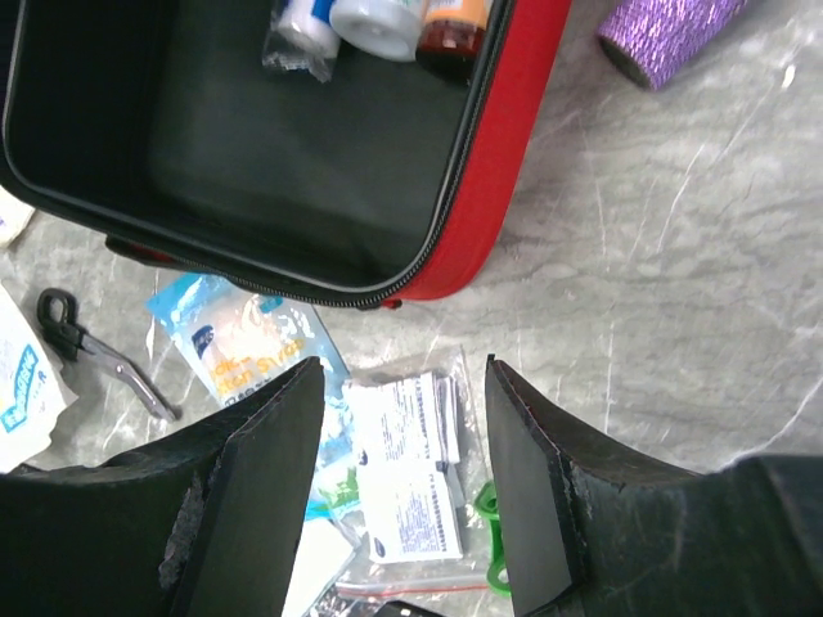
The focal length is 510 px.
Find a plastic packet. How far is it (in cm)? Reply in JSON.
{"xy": [301, 39], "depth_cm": 25.0}
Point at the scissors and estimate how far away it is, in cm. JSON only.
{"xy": [67, 337], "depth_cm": 35.8}
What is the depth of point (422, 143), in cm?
25.9
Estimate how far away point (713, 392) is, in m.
0.22
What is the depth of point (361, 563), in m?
0.28
